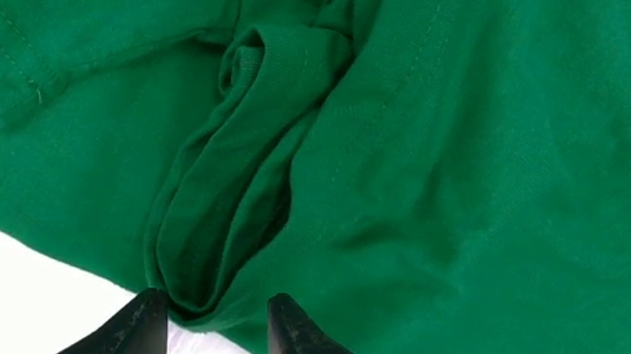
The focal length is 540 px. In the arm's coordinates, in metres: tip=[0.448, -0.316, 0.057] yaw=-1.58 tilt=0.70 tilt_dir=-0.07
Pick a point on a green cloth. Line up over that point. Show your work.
Green cloth: at (393, 114)
Spot straight below the gripper: (217, 296)
Gap right in the image ≈ 0.049 m
Gap up in the image ≈ 0.049 m
Image right, in the arm's axes = (cos(yaw), sin(yaw)) = (cos(-1.58), sin(-1.58)) = (-0.009, -1.000)
Image up, in the arm's axes = (-sin(yaw), cos(yaw)) = (1.000, -0.009)
Move = gap right × image right + gap up × image up = 0.049 × (-0.009, -1.000) + 0.049 × (1.000, -0.009) = (0.049, -0.049) m
New position = tip + move = (0.448, -0.316) + (0.049, -0.049) = (0.497, -0.365) m
Length of the move = √(0.049² + (-0.049)²) = 0.069 m
Lined up before moving (within 0.02 m)? 0.069 ≥ 0.02, so no
